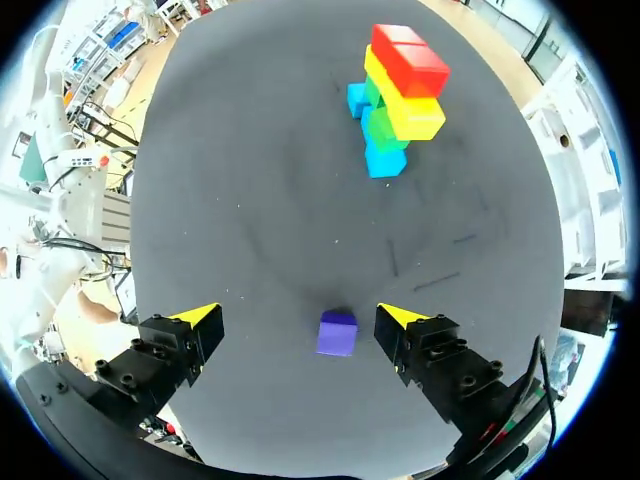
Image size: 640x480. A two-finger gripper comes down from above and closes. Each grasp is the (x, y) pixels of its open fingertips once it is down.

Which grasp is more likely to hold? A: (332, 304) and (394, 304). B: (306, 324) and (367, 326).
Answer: B

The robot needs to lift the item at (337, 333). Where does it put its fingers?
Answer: [[308, 327], [365, 331]]

